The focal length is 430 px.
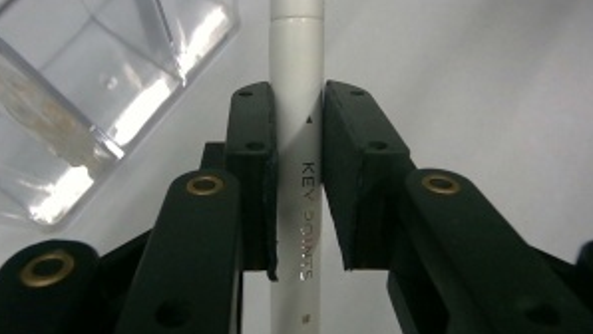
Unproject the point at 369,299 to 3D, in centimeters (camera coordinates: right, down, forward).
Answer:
(2.8, 5.2, 17.5)

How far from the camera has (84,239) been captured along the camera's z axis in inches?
6.70

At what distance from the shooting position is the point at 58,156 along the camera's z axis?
0.135 metres

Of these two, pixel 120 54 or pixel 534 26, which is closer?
pixel 120 54

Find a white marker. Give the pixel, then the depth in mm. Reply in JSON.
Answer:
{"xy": [295, 88], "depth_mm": 94}

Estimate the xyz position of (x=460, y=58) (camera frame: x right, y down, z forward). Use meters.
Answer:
(0.076, -0.051, 0.204)

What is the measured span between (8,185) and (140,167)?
0.060 m

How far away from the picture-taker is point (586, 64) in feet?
0.685

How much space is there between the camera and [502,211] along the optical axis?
18.8 cm

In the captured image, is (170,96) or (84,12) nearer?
(84,12)

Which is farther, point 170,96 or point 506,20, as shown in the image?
point 506,20

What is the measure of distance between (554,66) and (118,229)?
20.9 centimetres

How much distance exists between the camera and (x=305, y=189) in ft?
0.334

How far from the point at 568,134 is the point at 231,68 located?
15.3cm

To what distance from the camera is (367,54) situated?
201mm

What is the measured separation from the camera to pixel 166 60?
0.157m

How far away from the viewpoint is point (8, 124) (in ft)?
0.343

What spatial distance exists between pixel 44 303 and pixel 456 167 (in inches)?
6.83
